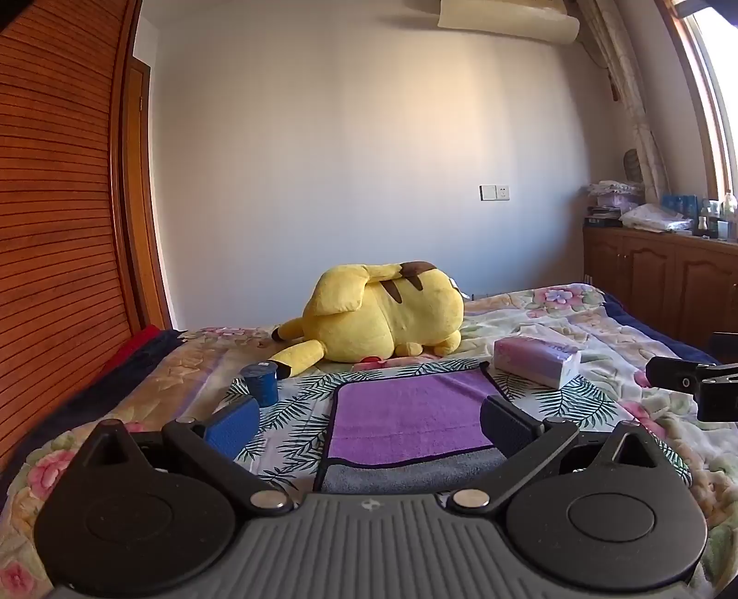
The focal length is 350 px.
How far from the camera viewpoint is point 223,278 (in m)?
1.80

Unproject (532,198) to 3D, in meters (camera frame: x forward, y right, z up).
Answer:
(1.712, 0.899, 0.684)

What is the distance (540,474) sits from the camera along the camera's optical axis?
0.07 meters

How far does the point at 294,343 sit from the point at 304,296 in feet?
3.08

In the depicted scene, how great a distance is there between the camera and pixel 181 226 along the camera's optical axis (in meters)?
1.70

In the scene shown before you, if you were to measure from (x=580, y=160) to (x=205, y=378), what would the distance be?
217.4 centimetres

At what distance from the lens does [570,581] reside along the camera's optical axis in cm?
3.5

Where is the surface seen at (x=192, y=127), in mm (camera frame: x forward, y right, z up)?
(1542, -1039, 1103)

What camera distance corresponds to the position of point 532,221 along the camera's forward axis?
1.75 metres

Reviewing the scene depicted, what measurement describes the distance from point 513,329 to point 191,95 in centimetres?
206.5

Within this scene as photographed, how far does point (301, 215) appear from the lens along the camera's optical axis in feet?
5.65

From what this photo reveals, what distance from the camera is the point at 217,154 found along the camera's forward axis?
160.2 cm

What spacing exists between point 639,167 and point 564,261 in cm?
80.8

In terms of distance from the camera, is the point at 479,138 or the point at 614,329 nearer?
the point at 614,329

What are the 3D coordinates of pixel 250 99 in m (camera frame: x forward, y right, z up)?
(1.525, -0.680, 1.219)

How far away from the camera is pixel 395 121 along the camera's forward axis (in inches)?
62.91

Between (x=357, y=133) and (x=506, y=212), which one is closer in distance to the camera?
(x=357, y=133)

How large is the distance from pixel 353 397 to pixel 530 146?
1794mm

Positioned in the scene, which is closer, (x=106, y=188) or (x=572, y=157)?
(x=106, y=188)

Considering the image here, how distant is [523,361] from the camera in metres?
0.59

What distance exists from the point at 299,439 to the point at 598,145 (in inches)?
89.56

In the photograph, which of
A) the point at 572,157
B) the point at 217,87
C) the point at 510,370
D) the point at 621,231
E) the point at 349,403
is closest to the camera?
the point at 349,403

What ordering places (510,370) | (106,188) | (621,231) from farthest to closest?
(621,231), (106,188), (510,370)
